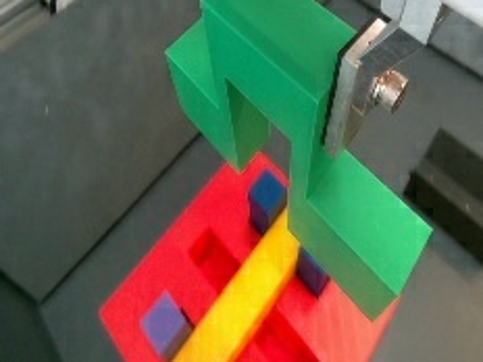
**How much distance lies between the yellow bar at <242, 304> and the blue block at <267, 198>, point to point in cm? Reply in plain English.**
roughly 8.2 centimetres

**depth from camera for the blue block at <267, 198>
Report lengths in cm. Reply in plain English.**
It's 33.7 centimetres away.

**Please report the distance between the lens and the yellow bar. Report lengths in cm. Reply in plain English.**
Roughly 31.9 centimetres from the viewpoint.

